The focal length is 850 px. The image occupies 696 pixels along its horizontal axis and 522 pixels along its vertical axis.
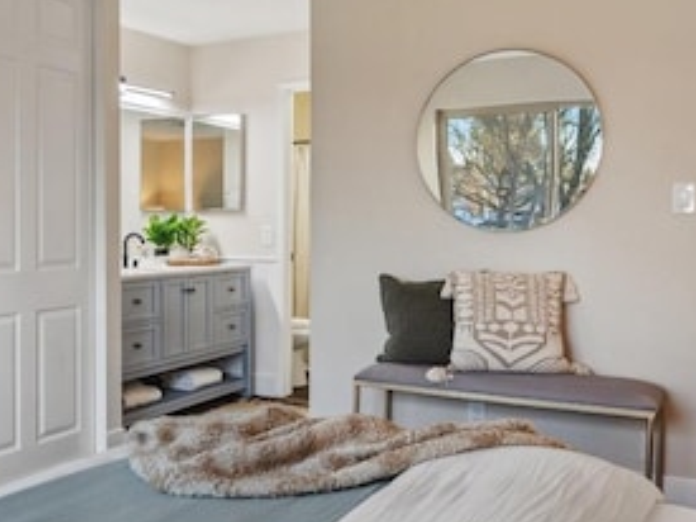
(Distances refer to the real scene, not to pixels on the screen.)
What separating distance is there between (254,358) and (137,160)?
5.08 feet

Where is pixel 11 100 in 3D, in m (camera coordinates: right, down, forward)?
(-1.43, -0.68, 3.44)

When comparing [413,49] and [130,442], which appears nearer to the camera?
[130,442]

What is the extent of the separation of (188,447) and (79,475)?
0.24m

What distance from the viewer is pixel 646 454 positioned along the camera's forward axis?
3363mm

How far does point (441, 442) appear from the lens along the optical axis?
1925mm

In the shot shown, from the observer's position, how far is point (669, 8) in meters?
3.62

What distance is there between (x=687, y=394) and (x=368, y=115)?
5.87 feet

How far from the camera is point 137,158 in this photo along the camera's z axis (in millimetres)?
5641

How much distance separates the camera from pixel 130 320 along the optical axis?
4.48 metres

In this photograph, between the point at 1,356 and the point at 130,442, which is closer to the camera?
the point at 130,442

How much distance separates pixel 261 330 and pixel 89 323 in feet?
6.05

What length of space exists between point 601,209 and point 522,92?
597 mm

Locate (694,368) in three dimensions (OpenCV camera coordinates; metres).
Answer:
(1.33, 0.42, 3.61)

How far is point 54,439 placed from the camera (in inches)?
146

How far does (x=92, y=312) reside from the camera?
393 centimetres

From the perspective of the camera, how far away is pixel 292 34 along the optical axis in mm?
5441

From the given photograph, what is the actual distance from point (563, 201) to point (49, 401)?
2.40 meters

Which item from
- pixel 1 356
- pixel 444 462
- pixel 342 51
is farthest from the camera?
pixel 342 51

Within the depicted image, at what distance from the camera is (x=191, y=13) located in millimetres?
4859

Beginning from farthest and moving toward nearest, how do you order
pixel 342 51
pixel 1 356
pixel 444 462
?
1. pixel 342 51
2. pixel 1 356
3. pixel 444 462

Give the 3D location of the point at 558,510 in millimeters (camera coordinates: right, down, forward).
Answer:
(350, 428, 1540)

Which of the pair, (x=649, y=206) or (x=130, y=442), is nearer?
(x=130, y=442)
